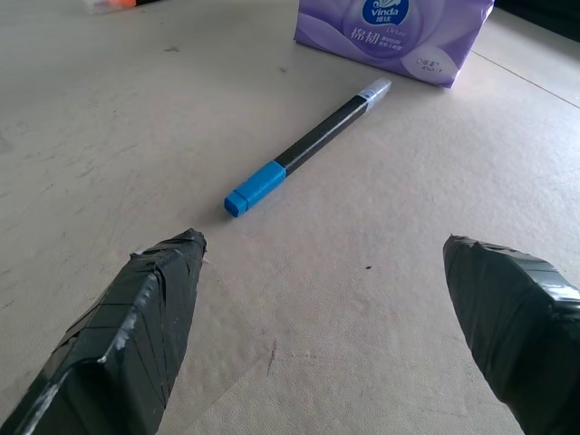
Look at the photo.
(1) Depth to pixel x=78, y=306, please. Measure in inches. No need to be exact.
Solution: 5 inches
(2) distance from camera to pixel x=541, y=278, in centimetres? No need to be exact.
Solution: 7 centimetres
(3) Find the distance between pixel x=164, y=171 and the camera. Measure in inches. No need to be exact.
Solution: 7 inches
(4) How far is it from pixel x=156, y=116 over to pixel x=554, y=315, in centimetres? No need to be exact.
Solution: 19 centimetres
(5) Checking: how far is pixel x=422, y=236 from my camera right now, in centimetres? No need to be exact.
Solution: 17 centimetres
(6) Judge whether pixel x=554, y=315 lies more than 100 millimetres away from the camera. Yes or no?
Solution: no
